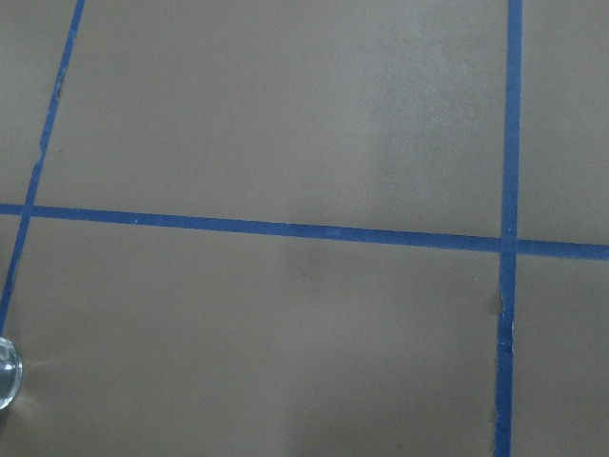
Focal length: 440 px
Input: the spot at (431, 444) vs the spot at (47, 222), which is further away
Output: The spot at (47, 222).
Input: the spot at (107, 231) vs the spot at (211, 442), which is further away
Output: The spot at (107, 231).
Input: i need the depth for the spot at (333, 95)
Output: 35.5 centimeters.
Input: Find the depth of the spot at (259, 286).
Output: 33.5 centimeters.
